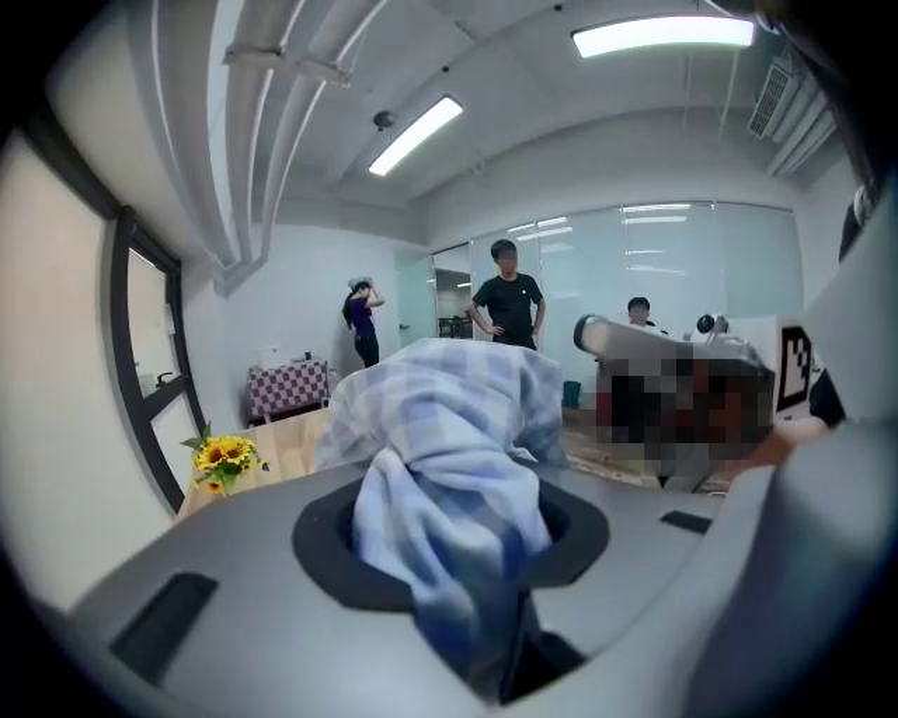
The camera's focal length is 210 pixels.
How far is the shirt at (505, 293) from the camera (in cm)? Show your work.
Physical size: about 50.4 cm
Opposite edges: (491, 279), (531, 319)
Size in pixels = sqrt((531 - 491)^2 + (319 - 279)^2) = 57 px
Distance from the camera = focal length * physical size / size in pixels = 210 * 50.4 / 57 = 185.7 cm
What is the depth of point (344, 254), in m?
2.682
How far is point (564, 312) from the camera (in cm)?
249.0
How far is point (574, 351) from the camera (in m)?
2.511
